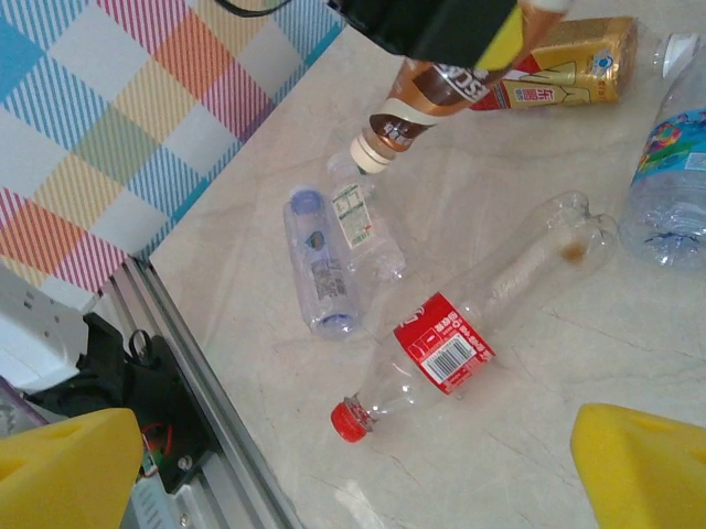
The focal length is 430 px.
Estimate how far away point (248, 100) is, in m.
0.708
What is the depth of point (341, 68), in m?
0.632
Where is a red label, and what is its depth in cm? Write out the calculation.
Pixel: (437, 338)
Endpoints: (415, 312), (470, 375)
Size in the image = √((470 − 415)² + (375 − 312)²) = 84 px
Actual size ≈ 5.7 cm
Distance from the camera = focal length × actual size ÷ size in the image = 430 × 5.7 ÷ 84 = 29.2 cm
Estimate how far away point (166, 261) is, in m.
0.640
